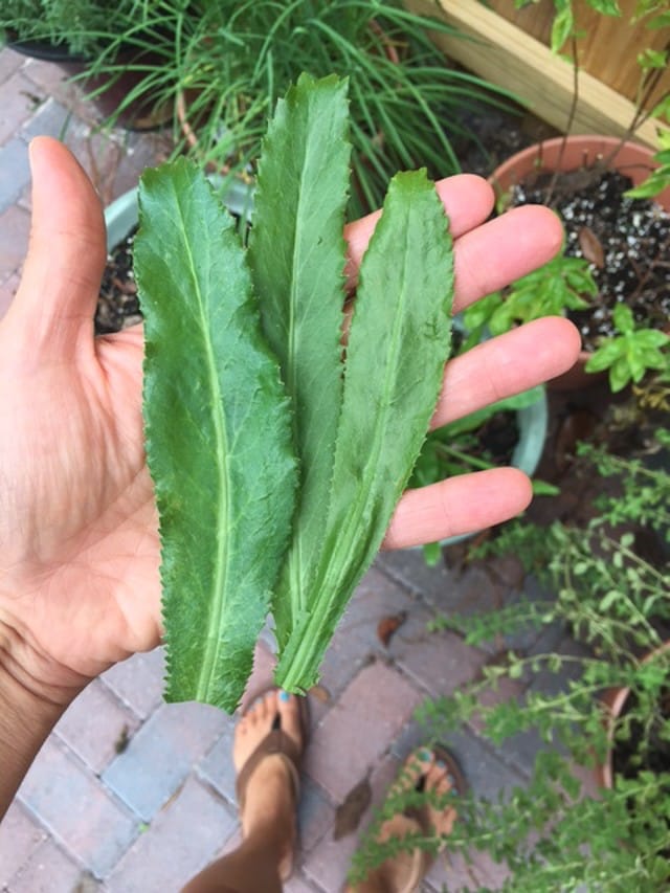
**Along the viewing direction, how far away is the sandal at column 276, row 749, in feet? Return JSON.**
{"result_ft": 4.8}

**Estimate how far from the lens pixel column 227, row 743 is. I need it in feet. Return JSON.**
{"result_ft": 4.8}

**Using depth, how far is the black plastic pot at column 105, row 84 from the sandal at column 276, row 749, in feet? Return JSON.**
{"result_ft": 2.5}

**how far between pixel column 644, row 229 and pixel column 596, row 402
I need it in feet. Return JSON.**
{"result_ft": 0.7}

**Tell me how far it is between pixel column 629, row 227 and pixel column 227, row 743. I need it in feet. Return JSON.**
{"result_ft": 2.4}

